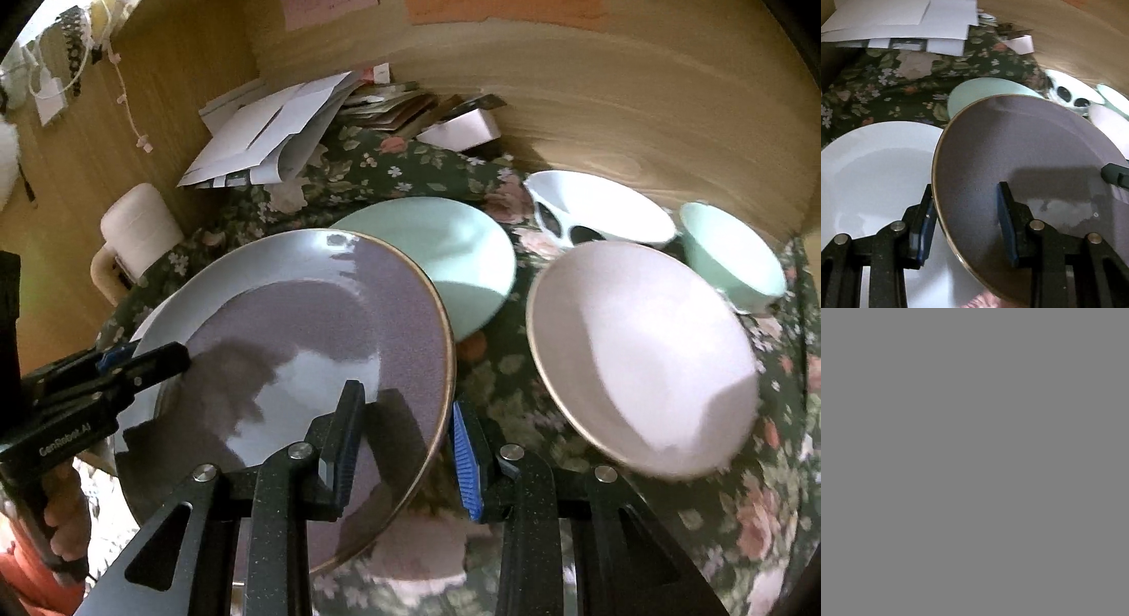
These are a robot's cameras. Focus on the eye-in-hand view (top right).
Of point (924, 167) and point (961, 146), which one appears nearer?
point (961, 146)

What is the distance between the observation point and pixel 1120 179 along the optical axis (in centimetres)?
14.3

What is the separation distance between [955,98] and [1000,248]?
21.7 cm

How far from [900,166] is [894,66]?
5.79 inches

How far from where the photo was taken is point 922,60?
0.790 feet

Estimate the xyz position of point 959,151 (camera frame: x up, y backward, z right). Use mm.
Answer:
(2, -134, -11)

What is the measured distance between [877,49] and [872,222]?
0.693 feet

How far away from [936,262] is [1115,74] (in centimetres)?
58.2

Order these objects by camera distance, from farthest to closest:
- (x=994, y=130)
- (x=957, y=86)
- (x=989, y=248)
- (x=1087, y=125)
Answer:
1. (x=957, y=86)
2. (x=1087, y=125)
3. (x=994, y=130)
4. (x=989, y=248)

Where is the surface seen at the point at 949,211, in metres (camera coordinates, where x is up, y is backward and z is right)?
(-0.033, -0.107, -0.014)

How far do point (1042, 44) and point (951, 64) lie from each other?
0.798 feet

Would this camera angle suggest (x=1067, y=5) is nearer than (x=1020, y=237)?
No

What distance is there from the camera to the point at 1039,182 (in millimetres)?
151

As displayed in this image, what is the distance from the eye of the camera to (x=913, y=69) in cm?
24.7

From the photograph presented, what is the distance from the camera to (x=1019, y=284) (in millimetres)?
94

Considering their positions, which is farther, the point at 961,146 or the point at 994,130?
the point at 994,130

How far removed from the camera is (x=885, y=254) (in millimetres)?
60

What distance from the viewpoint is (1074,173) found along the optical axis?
163 mm

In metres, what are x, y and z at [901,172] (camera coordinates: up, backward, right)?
(-0.020, -0.188, -0.074)

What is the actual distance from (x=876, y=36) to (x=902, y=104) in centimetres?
10.7

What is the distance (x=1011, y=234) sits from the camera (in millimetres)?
79

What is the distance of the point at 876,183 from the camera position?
172 mm

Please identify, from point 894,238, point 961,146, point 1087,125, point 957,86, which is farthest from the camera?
point 957,86
